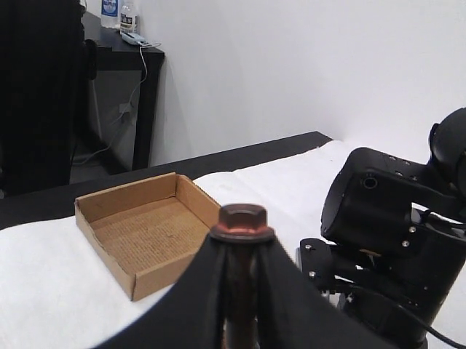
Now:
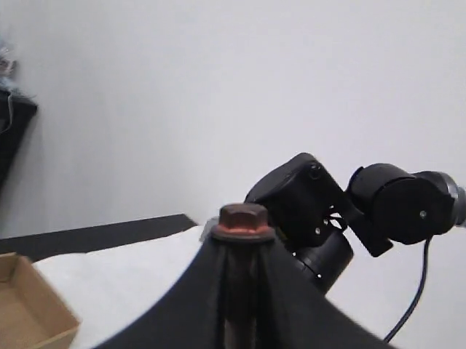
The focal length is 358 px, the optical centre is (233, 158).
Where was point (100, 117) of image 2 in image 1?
[220, 48]
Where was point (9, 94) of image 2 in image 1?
[139, 46]
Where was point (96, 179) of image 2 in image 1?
[227, 111]
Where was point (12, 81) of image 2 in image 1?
[138, 35]
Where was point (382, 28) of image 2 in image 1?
out of view
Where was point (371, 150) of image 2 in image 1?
out of view
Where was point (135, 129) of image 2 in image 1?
[254, 53]
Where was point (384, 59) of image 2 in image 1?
out of view
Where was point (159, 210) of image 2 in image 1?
[292, 130]
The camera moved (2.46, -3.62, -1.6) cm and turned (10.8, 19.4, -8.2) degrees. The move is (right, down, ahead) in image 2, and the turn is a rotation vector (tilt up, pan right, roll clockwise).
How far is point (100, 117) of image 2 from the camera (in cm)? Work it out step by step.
In image 1: (220, 48)
Lens distortion: small
Corrected for the turn = (220, 48) rotated by (-10.8, -19.4, 8.2) degrees = (107, 105)
Parallax in y = 105 - 117 = -12 px
Pixels from centre = 105 - 158 = -53 px
Depth = (focal length * move down - pixels from centre * move ahead) / parallax = (358 * (-3.62) - (-53) * (-1.6)) / (-12) = (-1295.96 - 84.8) / (-12) = -1380.76 / (-12) = 115.1 cm
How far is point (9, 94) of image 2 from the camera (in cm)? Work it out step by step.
In image 1: (139, 46)
Lens distortion: small
Corrected for the turn = (139, 46) rotated by (-10.8, -19.4, 8.2) degrees = (15, 83)
Parallax in y = 83 - 94 = -11 px
Pixels from centre = 83 - 158 = -75 px
Depth = (focal length * move down - pixels from centre * move ahead) / parallax = (358 * (-3.62) - (-75) * (-1.6)) / (-11) = (-1295.96 - 120) / (-11) = -1415.96 / (-11) = 128.7 cm
